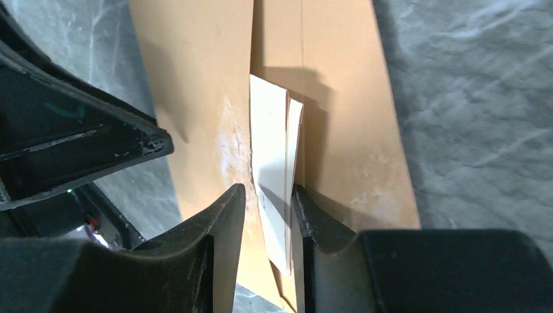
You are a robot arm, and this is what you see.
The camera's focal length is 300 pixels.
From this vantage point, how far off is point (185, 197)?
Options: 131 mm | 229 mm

229 mm

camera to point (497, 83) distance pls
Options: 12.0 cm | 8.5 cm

8.5 cm

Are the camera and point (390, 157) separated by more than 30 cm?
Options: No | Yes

No

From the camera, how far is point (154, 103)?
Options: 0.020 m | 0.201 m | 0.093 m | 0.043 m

0.201 m

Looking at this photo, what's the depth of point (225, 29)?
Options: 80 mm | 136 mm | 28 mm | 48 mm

136 mm

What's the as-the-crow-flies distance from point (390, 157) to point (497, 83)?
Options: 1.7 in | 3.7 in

1.7 in

